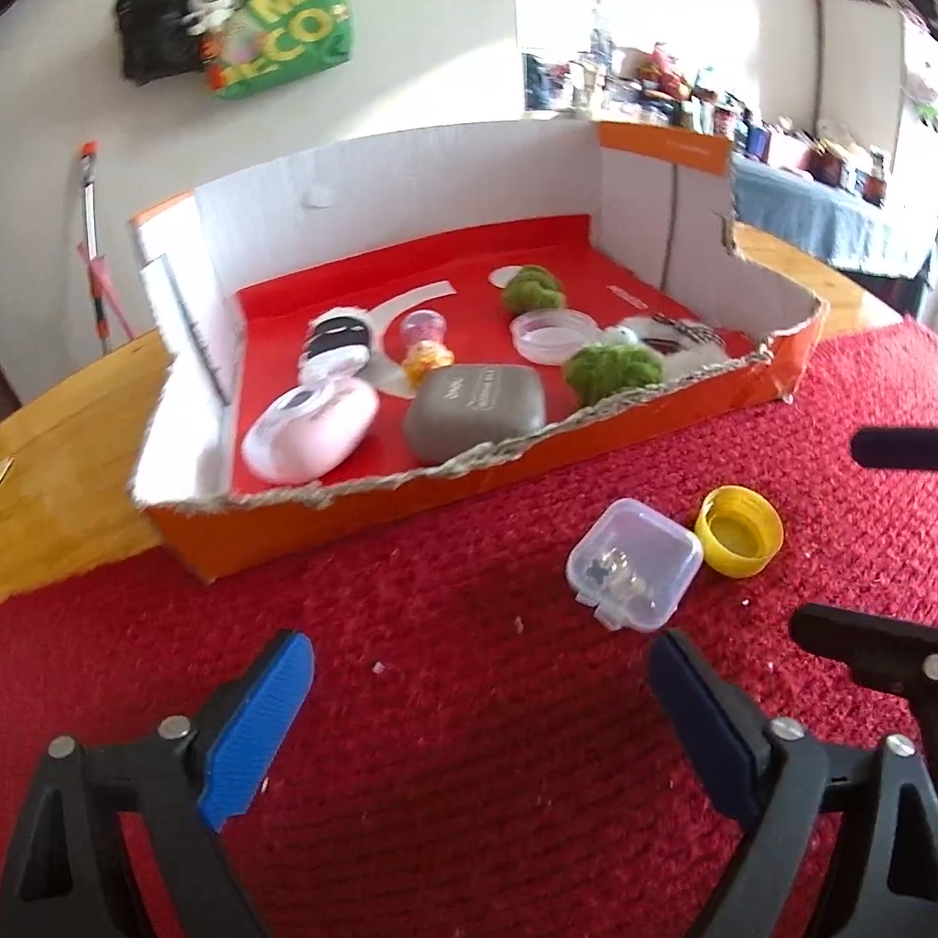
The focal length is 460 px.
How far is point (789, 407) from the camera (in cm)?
18.2
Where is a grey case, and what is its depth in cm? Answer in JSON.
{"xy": [478, 419], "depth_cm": 14.7}
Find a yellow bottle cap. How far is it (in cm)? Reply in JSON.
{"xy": [739, 531], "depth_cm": 13.9}
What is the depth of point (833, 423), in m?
0.17
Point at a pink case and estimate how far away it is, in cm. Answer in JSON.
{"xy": [314, 430], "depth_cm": 14.4}
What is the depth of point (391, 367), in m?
0.21
